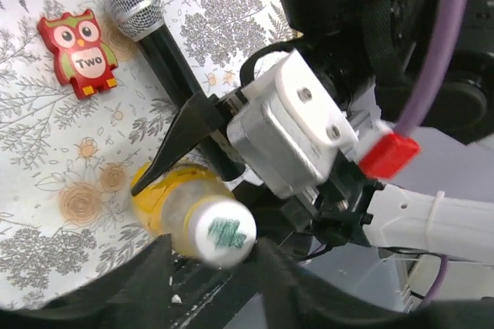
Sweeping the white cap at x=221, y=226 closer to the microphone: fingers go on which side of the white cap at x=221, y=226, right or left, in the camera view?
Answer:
Right
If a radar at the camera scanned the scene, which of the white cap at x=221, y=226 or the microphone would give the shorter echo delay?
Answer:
The white cap
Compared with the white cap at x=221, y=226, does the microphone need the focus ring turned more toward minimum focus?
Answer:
No
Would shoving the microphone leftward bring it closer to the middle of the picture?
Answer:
No
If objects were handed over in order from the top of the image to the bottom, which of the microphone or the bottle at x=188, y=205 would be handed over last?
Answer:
The bottle
